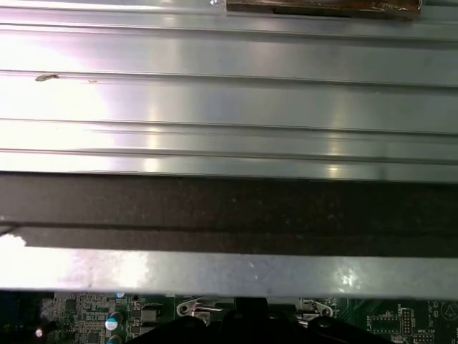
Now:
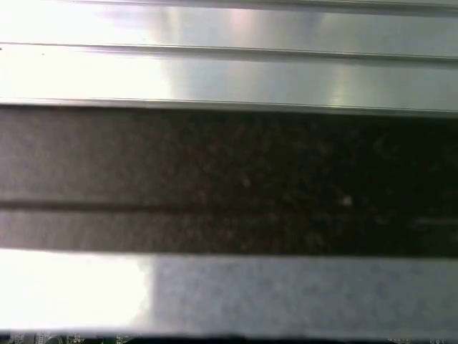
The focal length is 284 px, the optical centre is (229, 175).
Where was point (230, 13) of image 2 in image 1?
[262, 47]
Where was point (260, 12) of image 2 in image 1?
[290, 45]
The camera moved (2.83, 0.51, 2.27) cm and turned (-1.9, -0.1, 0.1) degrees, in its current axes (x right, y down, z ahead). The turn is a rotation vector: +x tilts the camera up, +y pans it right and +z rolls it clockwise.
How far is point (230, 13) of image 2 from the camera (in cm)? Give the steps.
In image 1: (262, 47)
Lens distortion: small
With the camera's turn undone = (262, 47) rotated by (1.9, 0.1, -0.1) degrees = (263, 35)
Parallax in x = 263 - 230 = 33 px
Pixels from centre = 263 - 229 = 34 px
Depth = (focal length * move right - pixels from centre * move ahead) / parallax = (284 * 2.83 - 34 * 2.27) / 33 = (803.72 - 77.18) / 33 = 726.54 / 33 = 22.0 cm
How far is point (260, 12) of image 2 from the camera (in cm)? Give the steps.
In image 1: (290, 45)
Lens distortion: small
With the camera's turn undone = (290, 45) rotated by (1.9, 0.1, -0.1) degrees = (291, 33)
Parallax in x = 291 - 260 = 31 px
Pixels from centre = 291 - 229 = 62 px
Depth = (focal length * move right - pixels from centre * move ahead) / parallax = (284 * 2.83 - 62 * 2.27) / 31 = (803.72 - 140.74) / 31 = 662.98 / 31 = 21.4 cm
